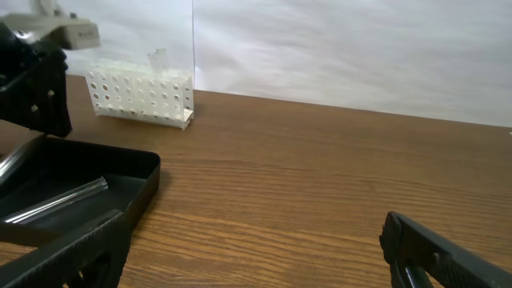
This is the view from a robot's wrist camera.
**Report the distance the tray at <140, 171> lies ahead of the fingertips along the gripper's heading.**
0.220 m

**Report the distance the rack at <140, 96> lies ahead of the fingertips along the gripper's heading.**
0.379 m

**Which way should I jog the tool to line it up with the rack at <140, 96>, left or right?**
left

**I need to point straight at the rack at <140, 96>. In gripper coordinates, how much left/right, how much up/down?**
0.213 m left, then 0.070 m down

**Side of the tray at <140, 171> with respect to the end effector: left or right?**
left

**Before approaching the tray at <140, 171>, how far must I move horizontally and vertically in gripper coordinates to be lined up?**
0.160 m left, then 0.124 m down

